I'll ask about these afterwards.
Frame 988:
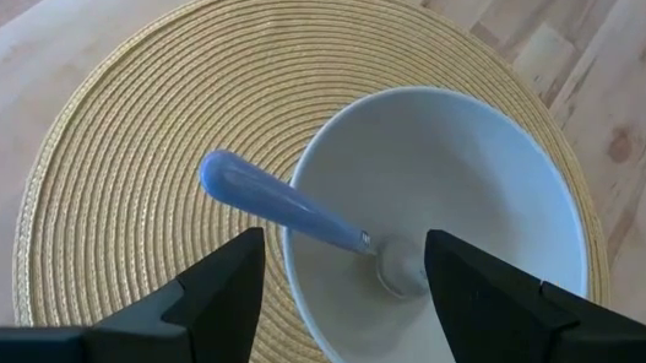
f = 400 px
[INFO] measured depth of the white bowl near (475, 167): 257 millimetres.
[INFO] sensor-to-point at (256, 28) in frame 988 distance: 306 millimetres.
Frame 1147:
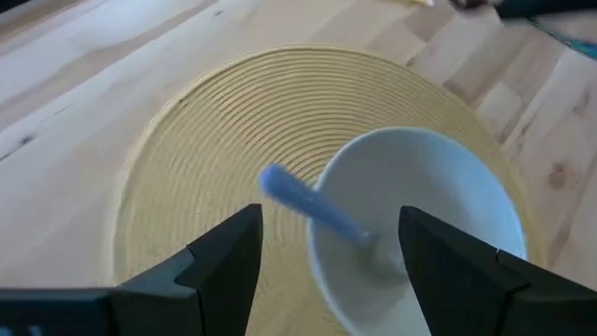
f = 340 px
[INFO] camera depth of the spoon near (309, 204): 205 millimetres.
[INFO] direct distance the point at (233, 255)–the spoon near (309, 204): 133 millimetres.
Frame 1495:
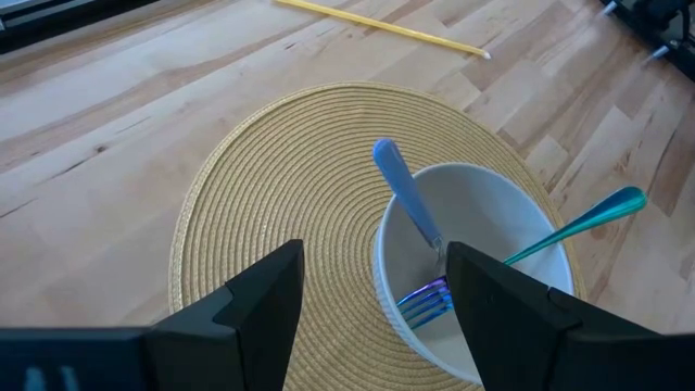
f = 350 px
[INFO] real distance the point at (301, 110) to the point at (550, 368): 342 millimetres.
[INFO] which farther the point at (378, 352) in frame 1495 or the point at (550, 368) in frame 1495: The point at (378, 352) in frame 1495.
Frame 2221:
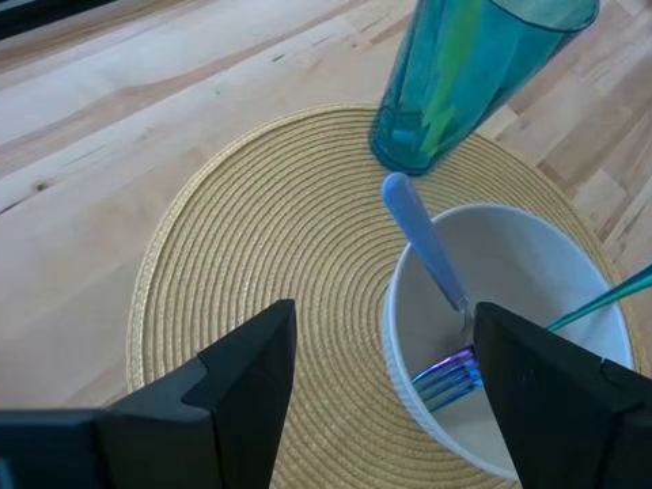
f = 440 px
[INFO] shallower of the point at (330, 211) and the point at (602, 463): The point at (602, 463).
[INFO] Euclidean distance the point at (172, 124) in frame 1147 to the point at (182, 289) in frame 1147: 279 millimetres.
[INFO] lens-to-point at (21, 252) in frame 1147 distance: 256 millimetres.
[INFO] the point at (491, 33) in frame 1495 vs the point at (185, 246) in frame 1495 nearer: The point at (185, 246) in frame 1495.
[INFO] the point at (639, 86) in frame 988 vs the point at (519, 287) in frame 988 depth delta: 313 millimetres.
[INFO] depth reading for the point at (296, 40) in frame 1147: 380 millimetres.
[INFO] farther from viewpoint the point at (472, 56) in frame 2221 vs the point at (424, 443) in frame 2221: The point at (424, 443) in frame 2221.
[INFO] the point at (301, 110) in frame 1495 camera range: 369 millimetres.
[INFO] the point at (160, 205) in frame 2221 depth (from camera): 324 millimetres.
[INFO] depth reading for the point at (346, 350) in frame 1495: 290 millimetres.
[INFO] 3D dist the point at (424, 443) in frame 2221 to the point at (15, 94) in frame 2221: 385 millimetres.
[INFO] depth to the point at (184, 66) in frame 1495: 351 millimetres.
